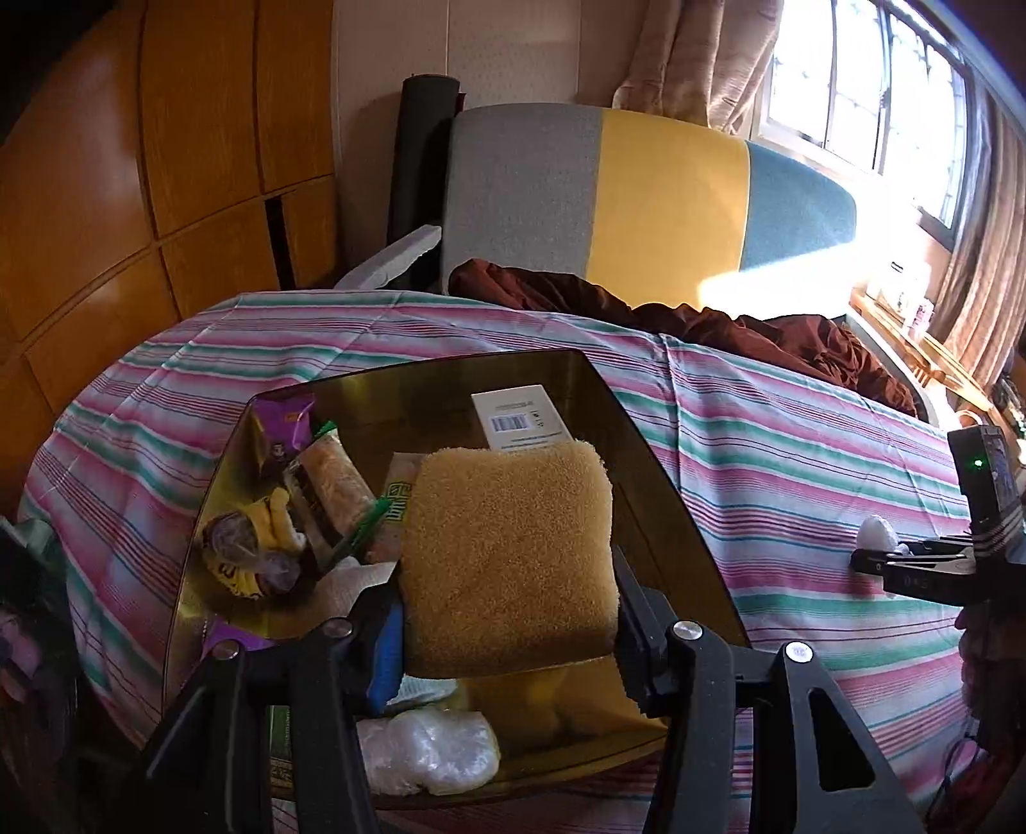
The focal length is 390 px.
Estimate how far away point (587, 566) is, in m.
0.091
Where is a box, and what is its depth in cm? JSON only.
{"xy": [568, 722], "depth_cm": 16.4}
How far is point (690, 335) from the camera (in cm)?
45.8
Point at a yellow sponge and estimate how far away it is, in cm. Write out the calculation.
Location: (507, 580)
Opposite edges: (401, 566), (609, 553)
Span in the image = sqrt((609 - 401)**2 + (566 - 553)**2) = 208 px
Actual span ~ 5.2 cm
Depth = focal length * actual span / span in the image = 390 * 5.2 / 208 = 9.8 cm
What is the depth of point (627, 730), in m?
0.158
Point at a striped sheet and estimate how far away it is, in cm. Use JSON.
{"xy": [778, 461], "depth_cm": 29.9}
